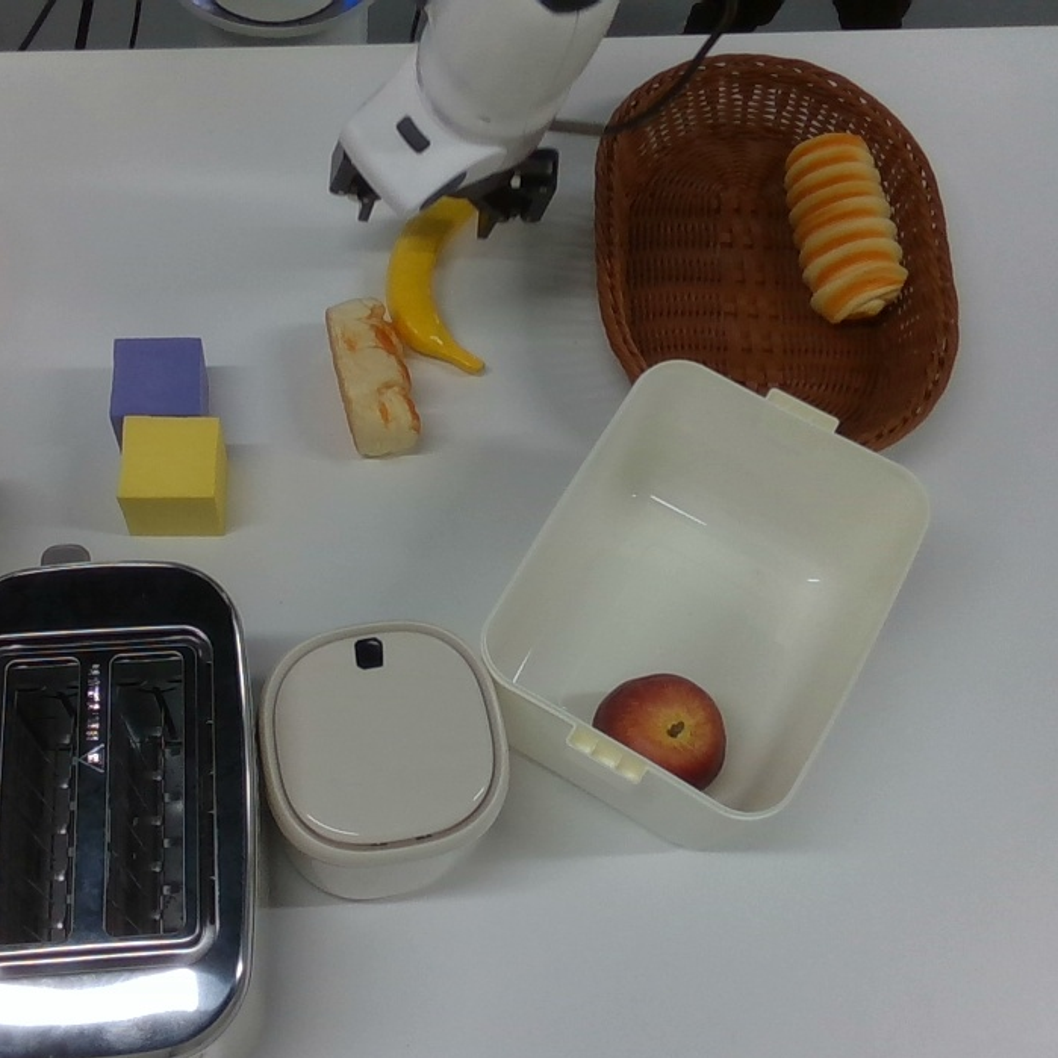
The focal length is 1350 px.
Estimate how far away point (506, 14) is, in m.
0.647
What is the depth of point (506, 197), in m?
0.930
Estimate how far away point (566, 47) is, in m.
0.666
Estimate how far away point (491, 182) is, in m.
0.837
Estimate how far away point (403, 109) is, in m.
0.761
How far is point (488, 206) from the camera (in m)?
0.910
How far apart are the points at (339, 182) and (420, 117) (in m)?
0.149
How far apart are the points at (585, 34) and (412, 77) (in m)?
0.129
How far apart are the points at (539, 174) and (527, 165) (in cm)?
1.0
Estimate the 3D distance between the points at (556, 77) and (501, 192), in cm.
23.8
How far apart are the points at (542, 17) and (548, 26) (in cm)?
0.6
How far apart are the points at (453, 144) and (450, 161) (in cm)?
0.9
